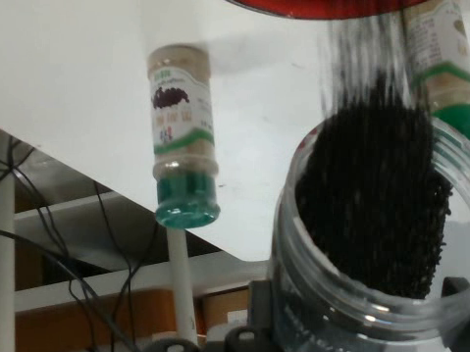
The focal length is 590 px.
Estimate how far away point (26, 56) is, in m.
0.341
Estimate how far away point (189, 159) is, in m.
0.331
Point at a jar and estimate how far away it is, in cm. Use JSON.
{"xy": [179, 73], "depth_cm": 34.5}
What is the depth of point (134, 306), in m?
1.316
